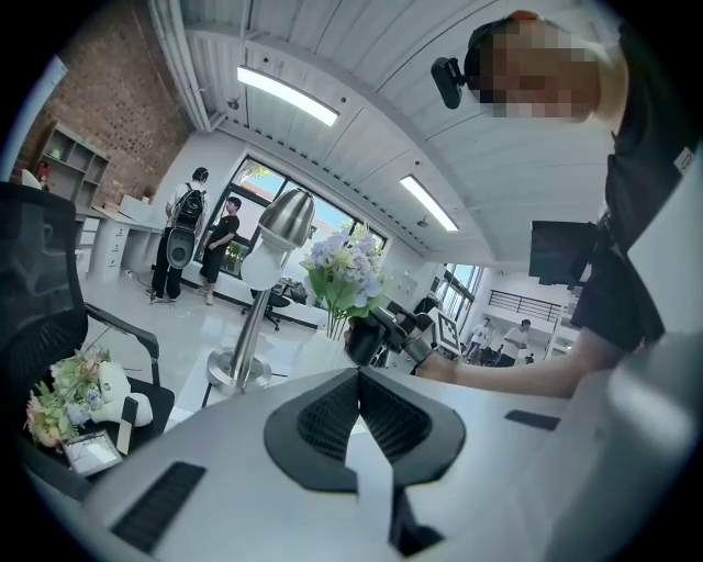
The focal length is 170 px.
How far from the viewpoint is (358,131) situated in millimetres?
1622

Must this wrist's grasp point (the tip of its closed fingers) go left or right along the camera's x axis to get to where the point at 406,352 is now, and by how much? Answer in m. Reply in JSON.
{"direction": "right", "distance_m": 0.064}

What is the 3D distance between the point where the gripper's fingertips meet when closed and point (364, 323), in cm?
13.5

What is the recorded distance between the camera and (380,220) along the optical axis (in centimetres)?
343.0

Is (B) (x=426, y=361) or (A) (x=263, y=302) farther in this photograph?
(A) (x=263, y=302)

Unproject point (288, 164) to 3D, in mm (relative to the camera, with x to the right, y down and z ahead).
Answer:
(-1181, -2152, 2486)

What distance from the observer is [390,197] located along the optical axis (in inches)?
110.13

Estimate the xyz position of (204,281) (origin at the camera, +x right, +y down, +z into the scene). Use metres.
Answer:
(-2.304, -0.033, 2.055)

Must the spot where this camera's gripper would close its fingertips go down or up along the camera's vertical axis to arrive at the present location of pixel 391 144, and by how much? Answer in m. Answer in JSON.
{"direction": "up", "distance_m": 1.769}

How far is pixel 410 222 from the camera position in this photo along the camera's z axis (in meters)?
3.376

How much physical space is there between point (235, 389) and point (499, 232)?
11.182 ft

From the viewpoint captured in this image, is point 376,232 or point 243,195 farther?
point 376,232

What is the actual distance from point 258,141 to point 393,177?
2.398 meters

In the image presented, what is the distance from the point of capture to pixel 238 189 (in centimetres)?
241.0

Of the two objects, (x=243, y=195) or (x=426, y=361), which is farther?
(x=243, y=195)

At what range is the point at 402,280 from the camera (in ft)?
11.361

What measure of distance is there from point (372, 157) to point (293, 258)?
2224 mm

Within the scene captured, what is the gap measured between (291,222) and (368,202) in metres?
3.490

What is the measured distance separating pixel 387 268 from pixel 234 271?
2974 millimetres

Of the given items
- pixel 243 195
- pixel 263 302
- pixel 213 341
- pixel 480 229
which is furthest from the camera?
pixel 243 195

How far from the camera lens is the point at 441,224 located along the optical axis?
2886mm

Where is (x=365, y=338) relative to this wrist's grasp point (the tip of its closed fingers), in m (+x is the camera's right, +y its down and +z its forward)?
(0.008, 0.028, 0.128)

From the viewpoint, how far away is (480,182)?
1.557 metres

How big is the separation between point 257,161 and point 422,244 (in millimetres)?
4145

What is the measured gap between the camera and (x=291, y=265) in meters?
3.096

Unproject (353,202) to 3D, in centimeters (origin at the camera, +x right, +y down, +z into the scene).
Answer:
(-2.2, -162.2, 311.1)

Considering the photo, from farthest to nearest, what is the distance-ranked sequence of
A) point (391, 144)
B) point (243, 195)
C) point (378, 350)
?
1. point (243, 195)
2. point (391, 144)
3. point (378, 350)
